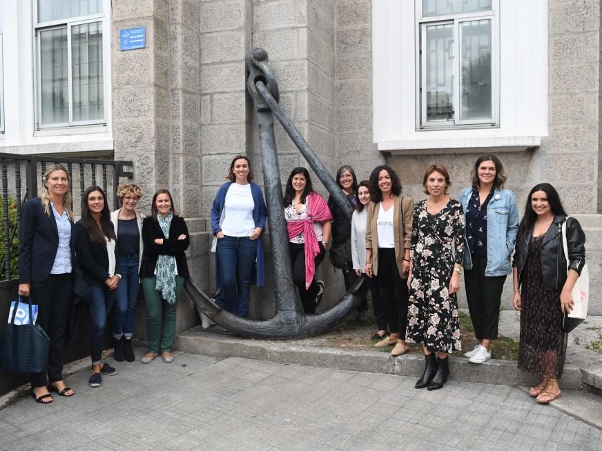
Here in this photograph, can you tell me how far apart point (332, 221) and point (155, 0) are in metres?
2.91

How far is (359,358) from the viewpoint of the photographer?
16.5 ft

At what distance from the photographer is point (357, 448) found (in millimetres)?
3549

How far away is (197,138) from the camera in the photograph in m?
6.32

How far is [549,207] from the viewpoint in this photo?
4272 mm

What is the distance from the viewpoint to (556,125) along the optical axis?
6603 mm

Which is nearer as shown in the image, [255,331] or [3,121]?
[255,331]

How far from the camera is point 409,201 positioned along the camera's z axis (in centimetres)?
505

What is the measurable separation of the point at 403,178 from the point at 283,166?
5.87 feet

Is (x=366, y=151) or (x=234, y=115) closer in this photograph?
(x=234, y=115)

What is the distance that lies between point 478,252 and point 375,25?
3802 mm

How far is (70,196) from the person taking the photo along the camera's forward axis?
4.71 m

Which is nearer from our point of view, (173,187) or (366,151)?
(173,187)

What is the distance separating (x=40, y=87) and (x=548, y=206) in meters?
5.78

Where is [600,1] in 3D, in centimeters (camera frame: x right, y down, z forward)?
(360, -270, 681)

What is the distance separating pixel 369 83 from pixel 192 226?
9.81 ft

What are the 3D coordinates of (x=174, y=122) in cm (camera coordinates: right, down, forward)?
(-136, -111, 607)

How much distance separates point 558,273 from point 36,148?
5473 mm

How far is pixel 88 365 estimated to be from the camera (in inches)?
208

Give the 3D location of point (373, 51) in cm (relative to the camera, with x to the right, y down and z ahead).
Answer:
(92, -223, 722)

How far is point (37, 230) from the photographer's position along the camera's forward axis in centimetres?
432
